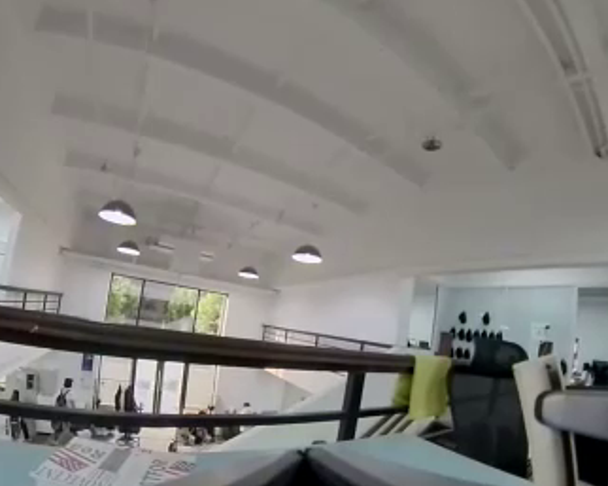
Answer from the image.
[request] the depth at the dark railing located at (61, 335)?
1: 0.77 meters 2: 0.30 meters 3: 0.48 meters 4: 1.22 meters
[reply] 3: 0.48 meters
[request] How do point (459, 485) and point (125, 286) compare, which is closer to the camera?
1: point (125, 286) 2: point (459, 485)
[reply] 2: point (459, 485)
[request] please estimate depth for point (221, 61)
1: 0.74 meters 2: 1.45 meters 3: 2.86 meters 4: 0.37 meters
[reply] 3: 2.86 meters
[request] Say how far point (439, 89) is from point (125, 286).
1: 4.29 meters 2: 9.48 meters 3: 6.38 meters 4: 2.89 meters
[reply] 3: 6.38 meters
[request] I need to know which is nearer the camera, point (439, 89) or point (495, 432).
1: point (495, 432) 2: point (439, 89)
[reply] 1: point (495, 432)
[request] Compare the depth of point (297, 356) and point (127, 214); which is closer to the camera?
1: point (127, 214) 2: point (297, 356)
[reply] 2: point (297, 356)
